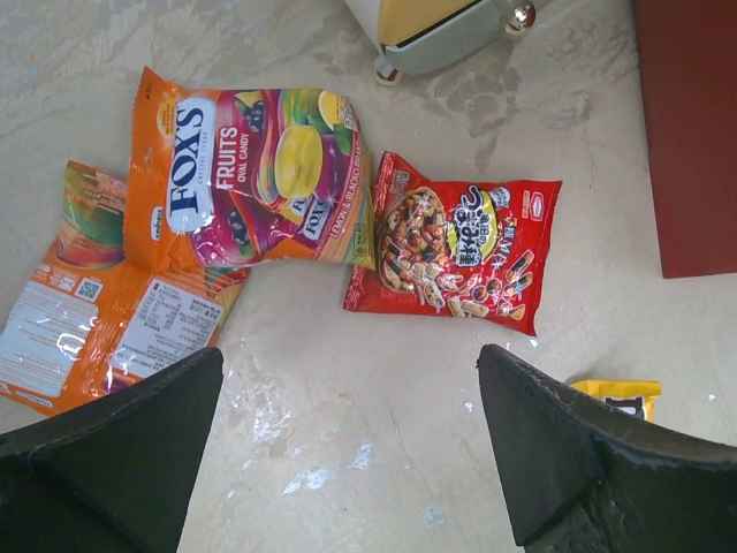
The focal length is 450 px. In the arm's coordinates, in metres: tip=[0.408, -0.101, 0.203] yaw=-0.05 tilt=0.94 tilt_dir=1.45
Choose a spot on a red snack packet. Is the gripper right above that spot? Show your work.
Red snack packet: pixel (462, 247)
Where the gripper would land: (334, 341)
Offset right in the picture: about 0.086 m
Offset up in the picture: about 0.064 m
Picture right, in the arm's axes = (cos(yaw), sin(yaw)) = (cos(-0.05), sin(-0.05)) = (0.999, -0.050)
Picture up, in the arm's axes = (-sin(yaw), cos(yaw)) = (0.050, 0.999)
Move = offset right * picture right + offset up * picture up = 0.086 * (0.999, -0.050) + 0.064 * (0.050, 0.999) = (0.089, 0.060) m
Target = tip + move = (0.408, -0.101) + (0.089, 0.060) = (0.497, -0.041) m
Distance to move = sqrt(0.089^2 + 0.060^2) = 0.107 m
Lined up (within 0.02 m)? 0.107 >= 0.02, so no
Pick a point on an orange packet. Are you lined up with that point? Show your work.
Orange packet: pixel (247, 177)
Where the gripper would land: (334, 341)
Offset right in the picture: about -0.059 m
Offset up in the picture: about 0.105 m
Picture right, in the arm's axes = (cos(yaw), sin(yaw)) = (cos(-0.05), sin(-0.05)) = (0.999, -0.050)
Picture up, in the arm's axes = (-sin(yaw), cos(yaw)) = (0.050, 0.999)
Move = offset right * picture right + offset up * picture up = -0.059 * (0.999, -0.050) + 0.105 * (0.050, 0.999) = (-0.054, 0.108) m
Target = tip + move = (0.408, -0.101) + (-0.054, 0.108) = (0.354, 0.007) m
Distance to move = sqrt((-0.054)^2 + 0.108^2) = 0.121 m
Lined up (within 0.02 m)? 0.121 >= 0.02, so no
